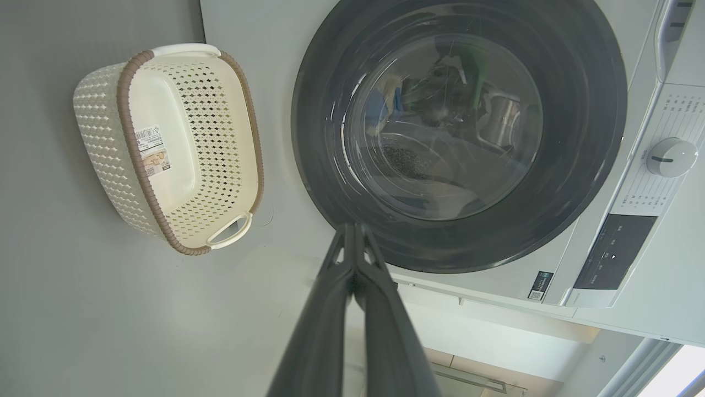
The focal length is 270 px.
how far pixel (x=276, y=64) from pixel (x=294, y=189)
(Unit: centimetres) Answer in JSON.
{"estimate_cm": 22.5}
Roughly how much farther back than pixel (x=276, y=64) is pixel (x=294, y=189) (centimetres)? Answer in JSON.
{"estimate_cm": 8.6}
